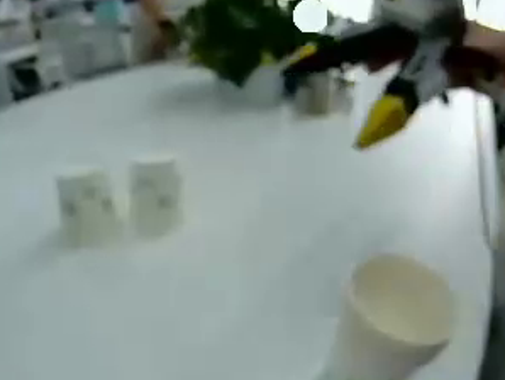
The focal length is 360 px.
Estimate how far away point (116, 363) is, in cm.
27.1
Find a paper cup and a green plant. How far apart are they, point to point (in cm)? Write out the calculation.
Paper cup: pixel (153, 175), depth ≈ 36.7 cm
Green plant: pixel (239, 27), depth ≈ 63.2 cm
Offset across the image ≈ 38.3 cm
Depth offset = 63.2 - 36.7 = 26.5 cm
Distance = √(offset across the image² + depth offset²) = √(38.3² + 26.5²) = 46.6 cm
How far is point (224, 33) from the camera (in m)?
0.666
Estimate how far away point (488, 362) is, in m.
0.269
